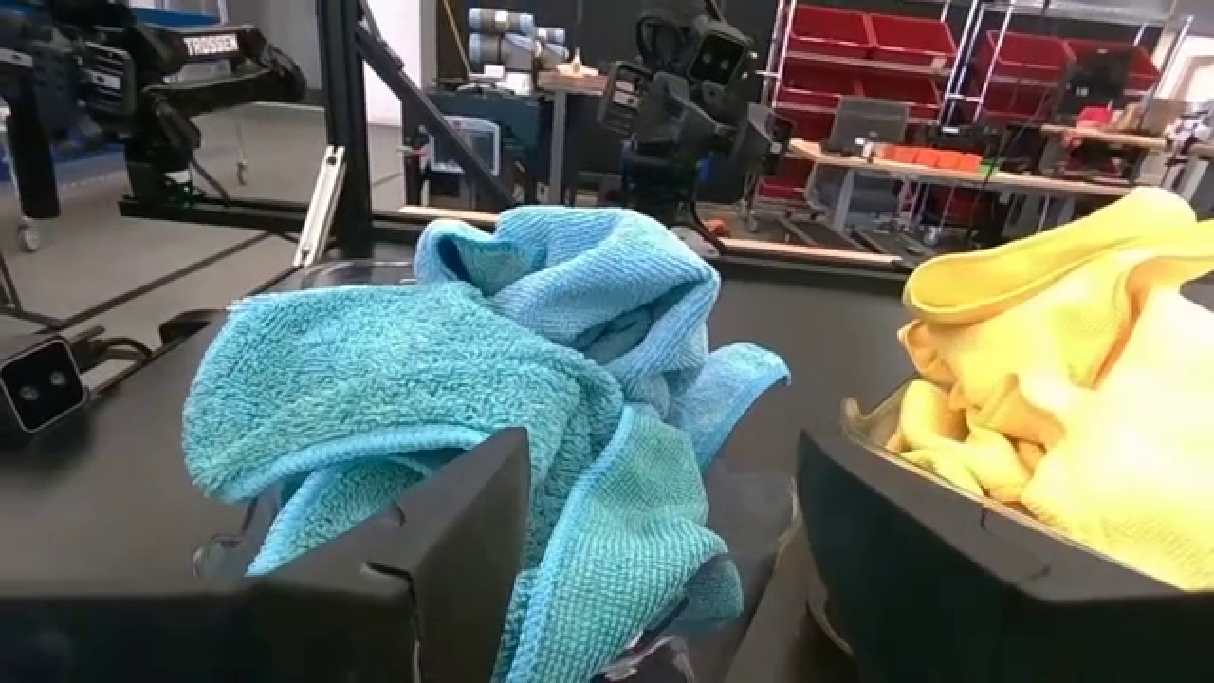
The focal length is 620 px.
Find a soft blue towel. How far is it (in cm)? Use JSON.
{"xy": [583, 272], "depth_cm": 21.8}
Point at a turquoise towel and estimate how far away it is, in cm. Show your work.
Pixel: (361, 380)
Edges: (202, 361), (736, 590)
Size in the image = sqrt((736 - 202)^2 + (590 - 361)^2) = 581 px
Physical size: about 19.4 cm
Depth = focal length * physical size / size in the image = 620 * 19.4 / 581 = 20.7 cm
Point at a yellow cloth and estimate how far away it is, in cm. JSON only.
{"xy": [1055, 416], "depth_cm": 23.7}
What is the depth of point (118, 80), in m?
0.65
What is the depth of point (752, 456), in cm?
40.7
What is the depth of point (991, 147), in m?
3.32
